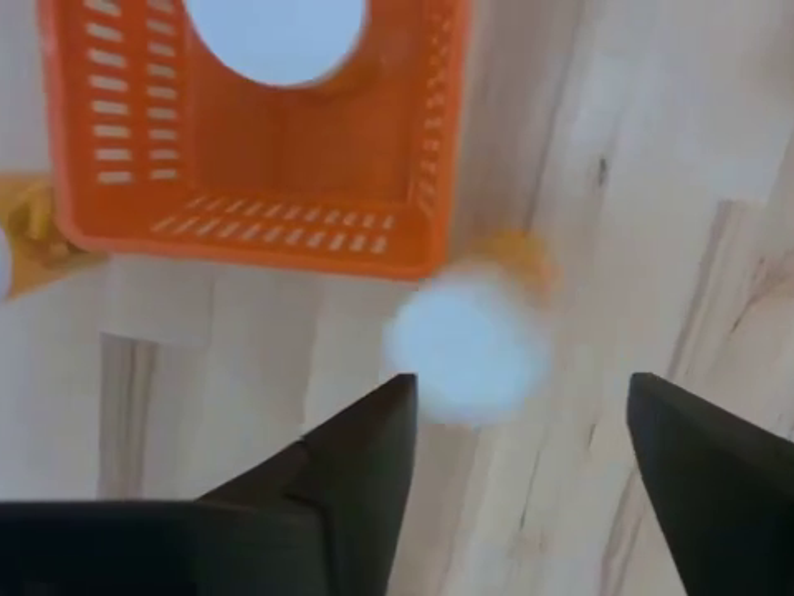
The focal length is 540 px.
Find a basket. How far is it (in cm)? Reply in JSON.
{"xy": [248, 141], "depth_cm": 20.5}
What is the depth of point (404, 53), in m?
0.20
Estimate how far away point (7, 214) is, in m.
0.16
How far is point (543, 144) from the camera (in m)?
0.21
